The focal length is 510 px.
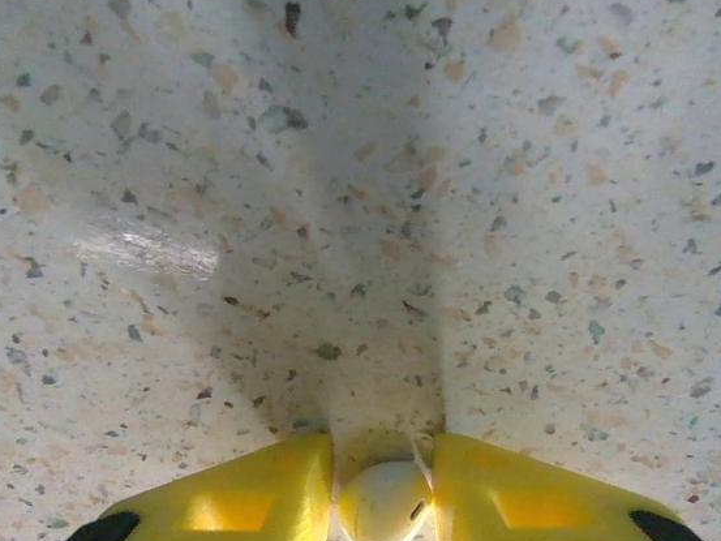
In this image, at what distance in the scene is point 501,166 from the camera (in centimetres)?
6.8

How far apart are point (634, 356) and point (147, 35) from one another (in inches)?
3.31

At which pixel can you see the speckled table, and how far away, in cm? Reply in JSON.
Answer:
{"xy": [369, 146], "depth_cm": 6.7}

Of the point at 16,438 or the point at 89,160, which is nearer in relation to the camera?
the point at 89,160

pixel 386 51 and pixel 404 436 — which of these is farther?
pixel 404 436

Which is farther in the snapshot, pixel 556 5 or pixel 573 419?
pixel 573 419

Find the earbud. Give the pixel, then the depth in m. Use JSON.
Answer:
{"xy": [386, 505], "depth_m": 0.087}

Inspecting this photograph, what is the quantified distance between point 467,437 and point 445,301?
0.03m

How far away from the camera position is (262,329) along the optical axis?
0.264 feet

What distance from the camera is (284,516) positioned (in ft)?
0.21

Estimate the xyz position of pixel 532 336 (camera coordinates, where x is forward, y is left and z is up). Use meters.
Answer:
(0.080, -0.027, -0.011)

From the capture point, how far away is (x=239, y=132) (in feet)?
0.22

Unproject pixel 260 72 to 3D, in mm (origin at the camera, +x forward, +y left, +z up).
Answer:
(63, 12, 24)

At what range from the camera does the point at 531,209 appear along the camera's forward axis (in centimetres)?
7.0

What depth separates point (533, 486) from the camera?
7.0 cm

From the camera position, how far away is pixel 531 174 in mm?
68

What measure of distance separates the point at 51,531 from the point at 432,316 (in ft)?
0.30

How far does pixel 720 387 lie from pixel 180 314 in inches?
3.52

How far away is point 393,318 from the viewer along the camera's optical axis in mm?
79
